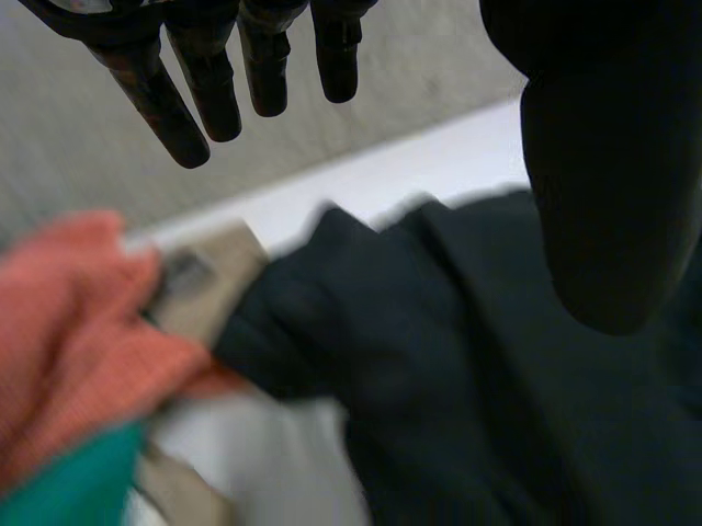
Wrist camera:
**Find the depth of the orange cloth at (66, 330). Round it. Say it as you would aloud.**
thirty-one centimetres

**Find the depth of point (416, 115). Round it. Say it as you would aloud.**
seventy-eight centimetres

**Find the depth of point (80, 192). Round it. Say it as you would aloud.**
sixty-five centimetres

**Find the depth of point (74, 456). Round it. Say it as you would aloud.**
twenty-seven centimetres

